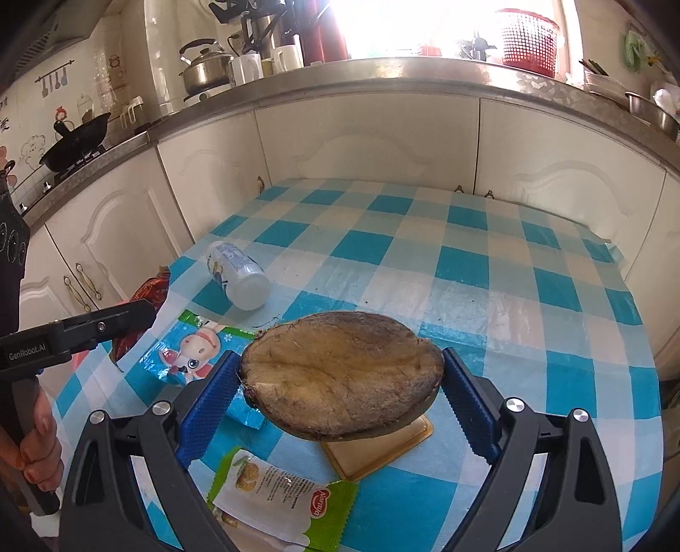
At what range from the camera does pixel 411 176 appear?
1.322 ft

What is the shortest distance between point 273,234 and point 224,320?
145 mm

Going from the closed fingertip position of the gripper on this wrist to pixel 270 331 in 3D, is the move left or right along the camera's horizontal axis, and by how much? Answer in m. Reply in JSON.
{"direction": "left", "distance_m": 0.034}

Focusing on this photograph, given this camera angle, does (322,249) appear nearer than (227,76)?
Yes

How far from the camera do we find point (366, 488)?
11.3cm

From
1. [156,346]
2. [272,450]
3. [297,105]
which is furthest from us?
[297,105]

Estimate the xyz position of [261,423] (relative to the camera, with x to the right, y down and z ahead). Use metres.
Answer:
(-0.051, 0.091, 0.144)

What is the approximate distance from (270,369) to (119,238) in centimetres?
75.7

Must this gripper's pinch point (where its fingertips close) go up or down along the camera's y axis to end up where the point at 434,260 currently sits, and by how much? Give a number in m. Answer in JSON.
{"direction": "up", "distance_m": 0.058}

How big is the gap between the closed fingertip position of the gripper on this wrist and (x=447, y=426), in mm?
84

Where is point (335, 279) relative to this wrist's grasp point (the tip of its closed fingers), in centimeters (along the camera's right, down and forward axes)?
(-0.7, -3.9, 12.1)

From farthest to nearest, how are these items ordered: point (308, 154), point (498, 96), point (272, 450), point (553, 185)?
point (308, 154) > point (553, 185) > point (498, 96) > point (272, 450)

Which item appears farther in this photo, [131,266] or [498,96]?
[131,266]

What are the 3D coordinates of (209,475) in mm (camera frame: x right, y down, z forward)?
(-85, 125, 117)

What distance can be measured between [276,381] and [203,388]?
0.030 metres

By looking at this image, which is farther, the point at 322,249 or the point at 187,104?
the point at 187,104

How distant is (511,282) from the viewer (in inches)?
8.68

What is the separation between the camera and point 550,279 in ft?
0.706

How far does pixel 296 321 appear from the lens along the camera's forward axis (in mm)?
119

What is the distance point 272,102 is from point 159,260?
0.603 metres

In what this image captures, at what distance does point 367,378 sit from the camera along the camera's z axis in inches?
3.82

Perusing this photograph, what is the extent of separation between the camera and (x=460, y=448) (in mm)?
122

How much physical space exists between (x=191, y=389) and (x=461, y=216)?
0.349 meters

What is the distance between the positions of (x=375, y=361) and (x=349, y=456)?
7.1 cm

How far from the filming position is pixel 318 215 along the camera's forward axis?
0.353 meters

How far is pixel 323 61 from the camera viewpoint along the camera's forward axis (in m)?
0.568

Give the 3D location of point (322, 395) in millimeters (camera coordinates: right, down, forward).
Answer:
(-7, 44, 93)
